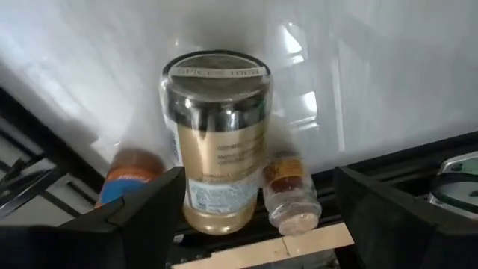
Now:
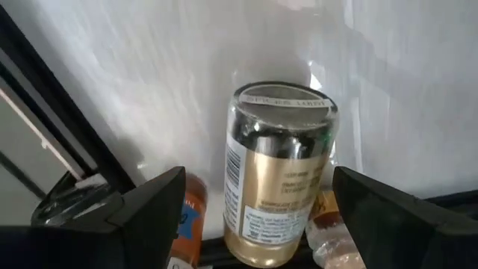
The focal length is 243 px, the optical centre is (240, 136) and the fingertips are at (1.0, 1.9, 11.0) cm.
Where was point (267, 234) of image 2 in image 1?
[213, 204]
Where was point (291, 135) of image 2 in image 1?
[224, 107]
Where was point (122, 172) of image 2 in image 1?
[74, 154]
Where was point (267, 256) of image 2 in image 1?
[223, 224]
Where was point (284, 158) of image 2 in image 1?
[220, 130]
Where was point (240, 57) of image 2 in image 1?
[175, 25]
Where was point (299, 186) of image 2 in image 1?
[240, 156]
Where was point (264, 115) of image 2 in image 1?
[195, 89]
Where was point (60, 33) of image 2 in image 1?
out of view
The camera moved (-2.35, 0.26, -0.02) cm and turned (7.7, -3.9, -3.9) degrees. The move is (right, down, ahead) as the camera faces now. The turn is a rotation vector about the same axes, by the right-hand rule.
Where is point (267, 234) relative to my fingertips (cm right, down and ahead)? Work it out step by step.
Match in image 1: (213, 204)
Lens distortion: small
Corrected for the turn = (213, 204) rotated by (-7.7, 3.9, 3.9) degrees = (223, 239)
Parallax in x = 223 − 267 = -44 px
Pixels from centre = 223 − 240 = -17 px
Depth = (focal length × move right − pixels from centre × move ahead) / parallax = (243 × (-2.35) − (-17) × (-0.02)) / (-44) = (-571.05 − 0.34) / (-44) = -571.39 / (-44) = 13.0 cm
Right of the camera = (x − centre x) × depth / focal length = (267 − 240) × 13.0 / 243 = 1.4 cm
Down from the camera = (y − centre y) × depth / focal length = (234 − 136) × 13.0 / 243 = 5.2 cm
Offset = (right, down, depth) − fingertips = (1.4, 5.2, 13.0) − (1.0, 1.9, 11.0) = (0.4, 3.3, 2.0) cm
Between the fingers? no
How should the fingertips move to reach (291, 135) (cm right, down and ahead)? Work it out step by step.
Match in image 1: (224, 107)
Lens distortion: small
Corrected for the turn = (224, 107) rotated by (-7.7, 3.9, 3.9) degrees = (242, 139)
Parallax in x = 242 − 291 = -49 px
Pixels from centre = 242 − 240 = 2 px
Depth = (focal length × move right − pixels from centre × move ahead) / parallax = (243 × (-2.35) − 2 × (-0.02)) / (-49) = (-571.05 − (-0.04)) / (-49) = -571.01 / (-49) = 11.7 cm
Right of the camera = (x − centre x) × depth / focal length = (291 − 240) × 11.7 / 243 = 2.5 cm
Down from the camera = (y − centre y) × depth / focal length = (135 − 136) × 11.7 / 243 = 0.0 cm
Offset = (right, down, depth) − fingertips = (2.5, 0.0, 11.7) − (1.0, 1.9, 11.0) = (1.5, -1.9, 0.7) cm
Between the fingers? maybe
